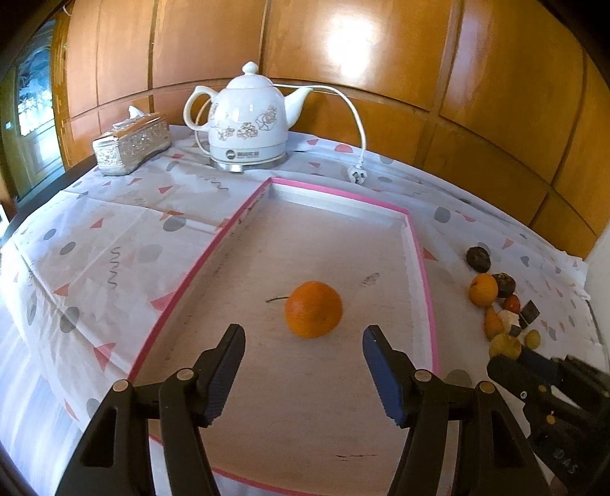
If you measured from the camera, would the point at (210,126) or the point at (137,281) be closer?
point at (137,281)
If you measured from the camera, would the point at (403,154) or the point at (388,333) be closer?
point at (388,333)
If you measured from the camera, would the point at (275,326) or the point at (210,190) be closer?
point at (275,326)
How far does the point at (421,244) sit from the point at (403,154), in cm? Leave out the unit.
27.2
